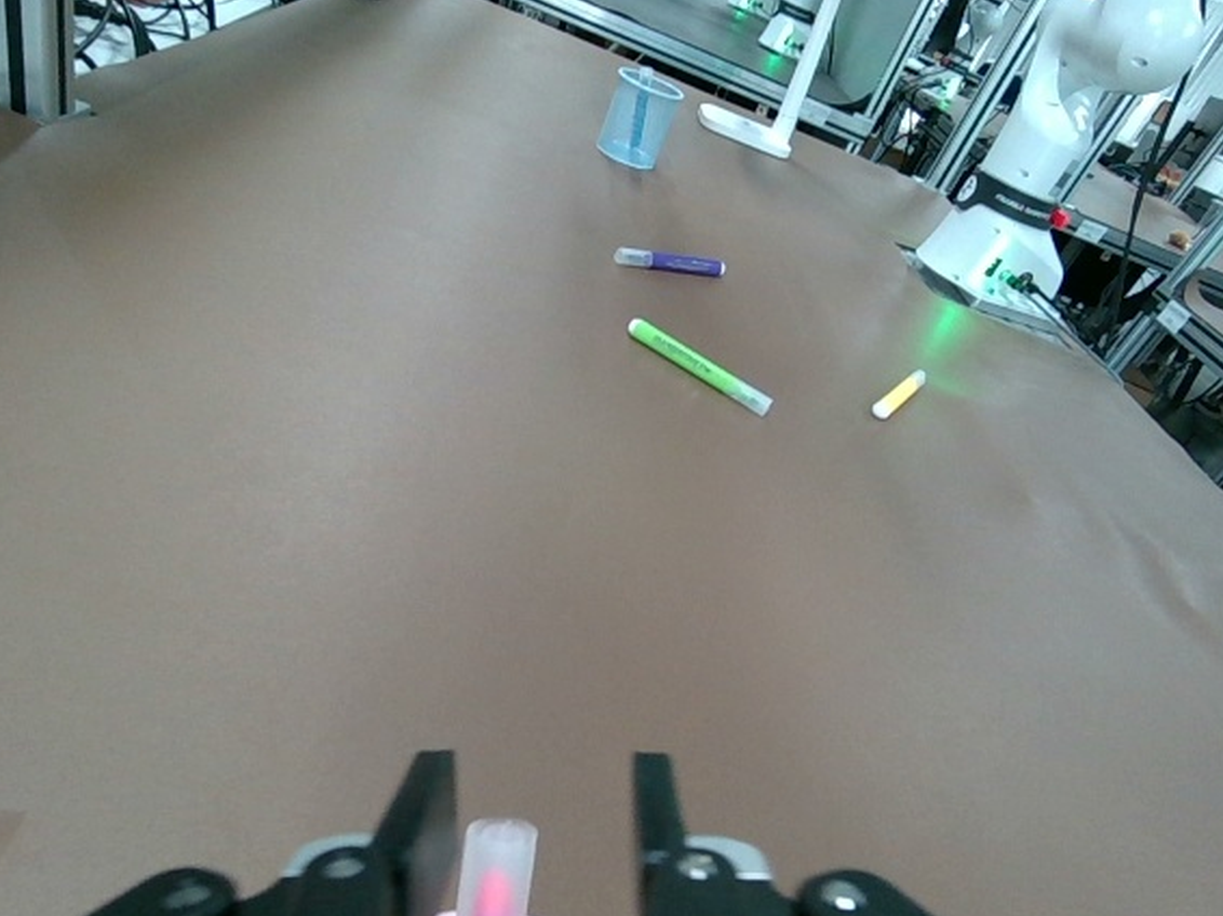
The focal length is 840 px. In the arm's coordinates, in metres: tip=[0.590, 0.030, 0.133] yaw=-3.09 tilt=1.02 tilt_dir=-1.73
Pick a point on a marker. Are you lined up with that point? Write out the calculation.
Marker: pixel (491, 908)
Where the gripper would land if it went straight down: below the picture
Error right in the picture ≈ -0.007 m
Error up in the picture ≈ -0.021 m (measured in the arm's xy plane; from this camera angle, the point appears above the landing spot)
Picture right, in the arm's axes = (cos(yaw), sin(yaw)) = (cos(-3.09), sin(-3.09)) = (-0.999, -0.052)
Picture up, in the arm's axes = (-sin(yaw), cos(yaw)) = (0.052, -0.999)
Move = error right * picture right + error up * picture up = -0.007 * (-0.999, -0.052) + (-0.021) * (0.052, -0.999) = (0.006, 0.021) m
New position = tip + move = (0.590, 0.030) + (0.006, 0.021) = (0.596, 0.051) m
Length of the move = sqrt(0.006^2 + 0.021^2) = 0.022 m
Lined up (within 0.02 m)? 0.022 >= 0.02, so no
